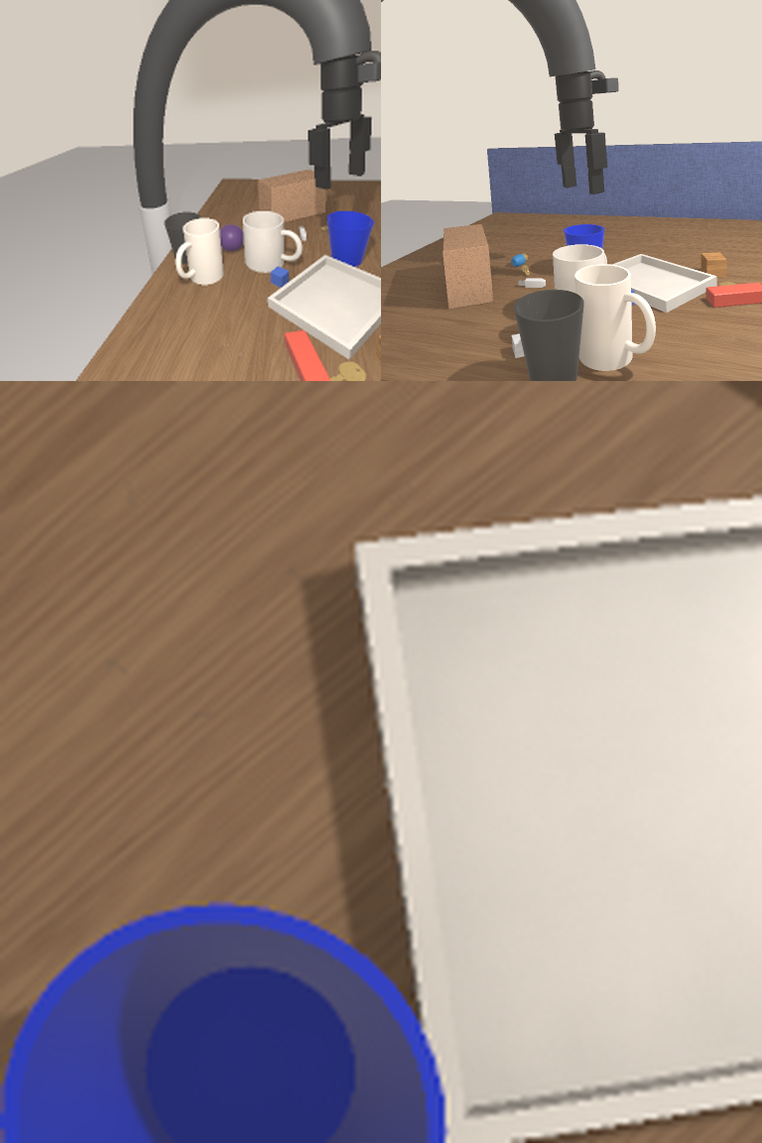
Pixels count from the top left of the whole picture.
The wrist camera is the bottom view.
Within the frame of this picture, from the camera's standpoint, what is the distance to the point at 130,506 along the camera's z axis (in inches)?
12.82

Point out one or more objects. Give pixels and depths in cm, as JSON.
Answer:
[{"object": "tray", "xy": [735, 800], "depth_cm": 32.0}, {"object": "cup", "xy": [224, 1121], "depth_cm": 31.0}]

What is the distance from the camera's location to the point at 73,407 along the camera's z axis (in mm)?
328

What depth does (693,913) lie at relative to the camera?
0.318m

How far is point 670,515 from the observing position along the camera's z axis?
31.1 centimetres
